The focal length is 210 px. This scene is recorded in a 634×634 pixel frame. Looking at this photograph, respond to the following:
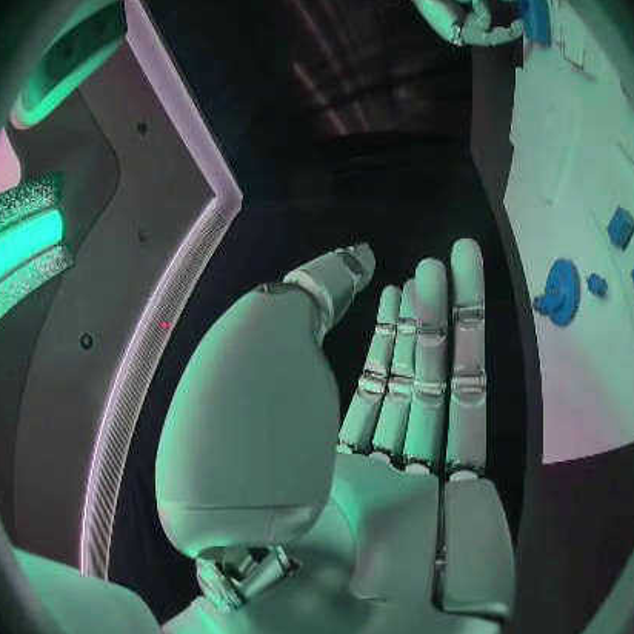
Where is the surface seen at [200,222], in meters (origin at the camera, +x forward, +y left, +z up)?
(1.590, 1.004, 0.661)

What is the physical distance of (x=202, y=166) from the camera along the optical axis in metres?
1.58

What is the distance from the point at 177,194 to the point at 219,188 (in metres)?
0.45

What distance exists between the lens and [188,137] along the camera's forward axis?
1404mm

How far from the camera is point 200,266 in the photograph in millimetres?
1573

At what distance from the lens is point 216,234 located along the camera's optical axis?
66.84 inches

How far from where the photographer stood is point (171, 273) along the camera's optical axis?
54.70 inches

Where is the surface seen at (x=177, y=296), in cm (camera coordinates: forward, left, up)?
(141.5, 107.8, 14.0)

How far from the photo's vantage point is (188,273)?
1490 mm

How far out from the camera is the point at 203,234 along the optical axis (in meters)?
1.61

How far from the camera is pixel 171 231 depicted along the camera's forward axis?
140.6 cm

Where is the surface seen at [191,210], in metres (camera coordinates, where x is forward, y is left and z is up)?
(1.546, 1.085, 0.748)

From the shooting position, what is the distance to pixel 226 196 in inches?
72.99
